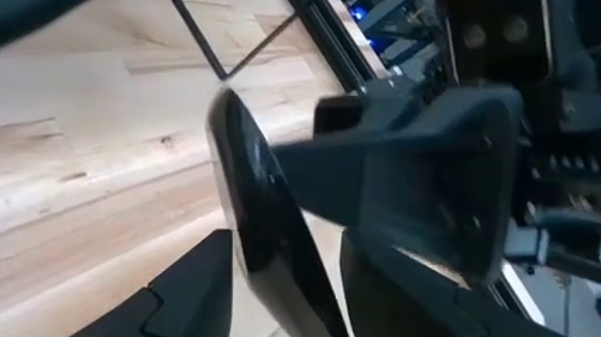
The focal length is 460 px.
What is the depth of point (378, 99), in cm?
18.5
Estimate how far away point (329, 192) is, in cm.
13.9
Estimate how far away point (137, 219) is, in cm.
26.9
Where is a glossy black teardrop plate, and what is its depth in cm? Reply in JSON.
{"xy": [278, 248], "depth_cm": 9.9}
